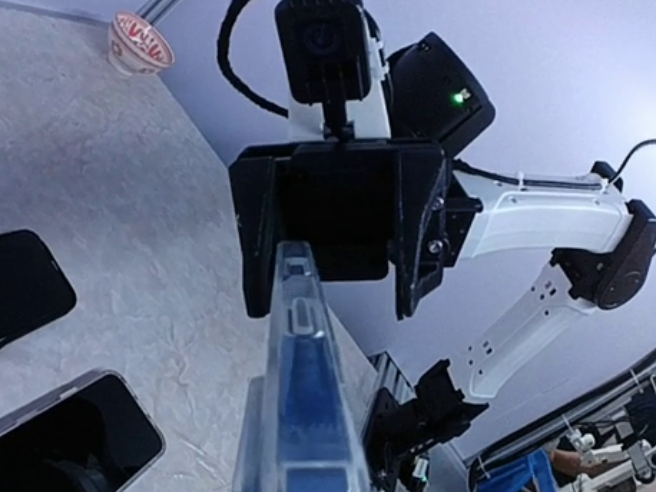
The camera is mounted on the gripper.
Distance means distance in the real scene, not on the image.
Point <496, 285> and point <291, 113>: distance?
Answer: Just about 0.647 m.
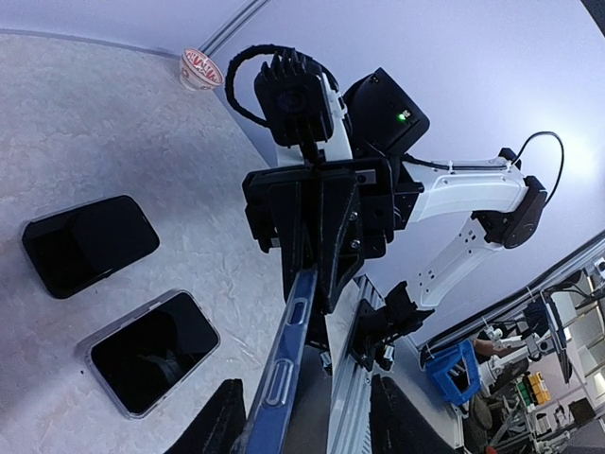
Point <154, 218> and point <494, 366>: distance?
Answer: Just about 1.437 m.
